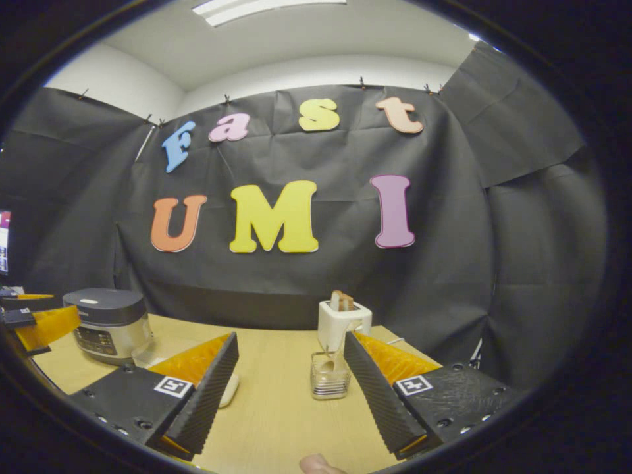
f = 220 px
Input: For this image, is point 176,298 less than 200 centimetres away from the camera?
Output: yes
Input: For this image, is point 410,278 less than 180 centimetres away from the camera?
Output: yes
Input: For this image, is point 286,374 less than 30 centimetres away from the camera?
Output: no
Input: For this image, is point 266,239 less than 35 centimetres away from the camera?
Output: no
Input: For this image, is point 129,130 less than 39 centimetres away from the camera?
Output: no
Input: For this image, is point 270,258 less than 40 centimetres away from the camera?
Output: no
